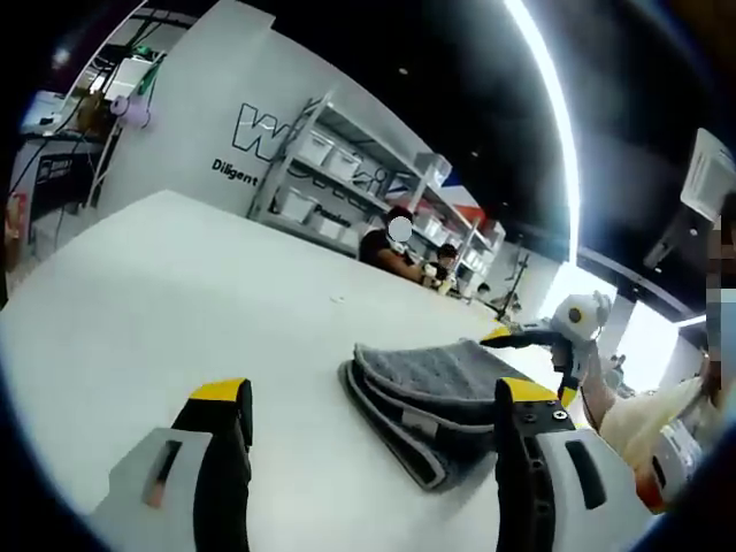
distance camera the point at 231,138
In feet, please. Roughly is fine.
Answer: 6 ft
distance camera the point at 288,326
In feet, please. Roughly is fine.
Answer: 1 ft
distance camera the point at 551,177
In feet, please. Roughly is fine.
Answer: 8 ft
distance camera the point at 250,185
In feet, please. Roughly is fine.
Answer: 7 ft
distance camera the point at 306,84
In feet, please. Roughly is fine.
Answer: 6 ft
